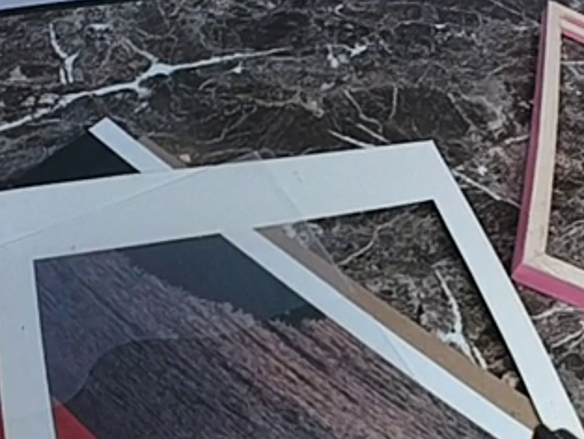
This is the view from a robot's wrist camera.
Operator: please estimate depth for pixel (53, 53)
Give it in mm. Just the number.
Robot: 439
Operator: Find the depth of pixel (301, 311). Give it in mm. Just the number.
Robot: 355
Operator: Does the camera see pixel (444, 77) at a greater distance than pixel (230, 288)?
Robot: yes
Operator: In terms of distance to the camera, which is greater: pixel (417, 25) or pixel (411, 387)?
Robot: pixel (417, 25)
